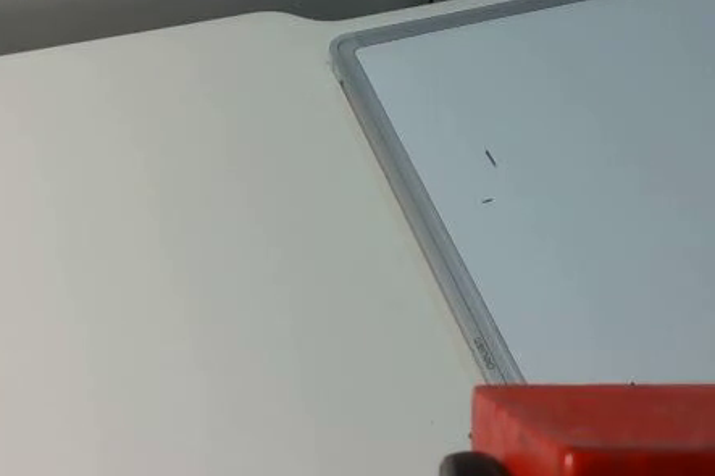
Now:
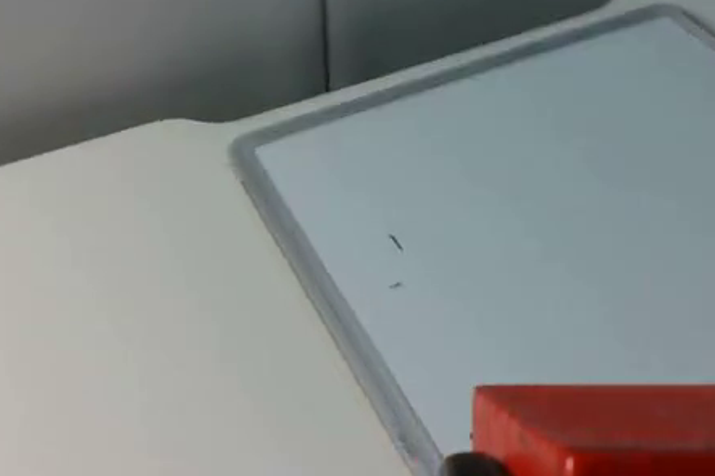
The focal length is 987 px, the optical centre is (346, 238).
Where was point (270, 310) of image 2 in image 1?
[359, 209]
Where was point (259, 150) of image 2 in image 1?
[359, 53]
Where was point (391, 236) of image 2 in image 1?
[486, 152]
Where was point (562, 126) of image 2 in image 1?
[670, 62]
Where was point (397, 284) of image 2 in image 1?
[487, 199]
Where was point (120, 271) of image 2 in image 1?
[215, 155]
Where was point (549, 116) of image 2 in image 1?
[658, 51]
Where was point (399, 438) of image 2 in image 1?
[476, 345]
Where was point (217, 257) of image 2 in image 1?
[310, 152]
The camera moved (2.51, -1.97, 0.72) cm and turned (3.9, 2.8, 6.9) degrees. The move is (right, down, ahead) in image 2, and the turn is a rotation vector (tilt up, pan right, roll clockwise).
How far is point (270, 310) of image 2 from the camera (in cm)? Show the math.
Match in image 1: (359, 209)
Lens distortion: small
Corrected for the turn = (359, 209) rotated by (-3.9, -2.8, -6.9) degrees = (311, 278)
Parallax in x = 311 - 270 = 41 px
Pixels from centre = 311 - 346 = -35 px
Depth = (focal length * move right - pixels from centre * move ahead) / parallax = (987 * 2.51 - (-35) * 0.72) / 41 = (2477.37 - (-25.2)) / 41 = 2502.57 / 41 = 61.0 cm
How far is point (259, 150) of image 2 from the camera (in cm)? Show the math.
Match in image 1: (359, 53)
Lens distortion: small
Corrected for the turn = (359, 53) rotated by (-3.9, -2.8, -6.9) degrees = (293, 124)
Parallax in x = 293 - 259 = 34 px
Pixels from centre = 293 - 346 = -53 px
Depth = (focal length * move right - pixels from centre * move ahead) / parallax = (987 * 2.51 - (-53) * 0.72) / 34 = (2477.37 - (-38.16)) / 34 = 2515.53 / 34 = 74.0 cm
